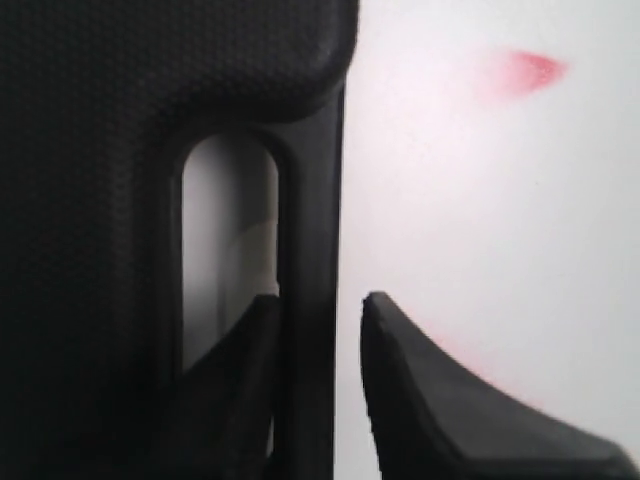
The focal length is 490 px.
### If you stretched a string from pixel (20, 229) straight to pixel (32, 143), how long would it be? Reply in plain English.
A straight line from pixel (20, 229) to pixel (32, 143) would be 1.6 centimetres long.

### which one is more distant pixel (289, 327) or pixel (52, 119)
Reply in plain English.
Out of pixel (289, 327) and pixel (52, 119), the one further from the camera is pixel (289, 327).

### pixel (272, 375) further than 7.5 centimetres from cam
Yes.

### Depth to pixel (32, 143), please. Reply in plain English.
Along the camera's viewing axis, pixel (32, 143) is 8.8 centimetres out.

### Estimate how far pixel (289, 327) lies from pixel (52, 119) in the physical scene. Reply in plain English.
Straight-line distance, pixel (52, 119) to pixel (289, 327): 6.4 centimetres.

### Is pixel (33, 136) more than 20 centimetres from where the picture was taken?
No.

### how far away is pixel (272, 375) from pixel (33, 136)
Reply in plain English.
A string stretched from pixel (33, 136) to pixel (272, 375) would measure 6.3 centimetres.

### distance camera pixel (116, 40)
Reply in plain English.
In this image, the depth of pixel (116, 40) is roughly 8.8 centimetres.

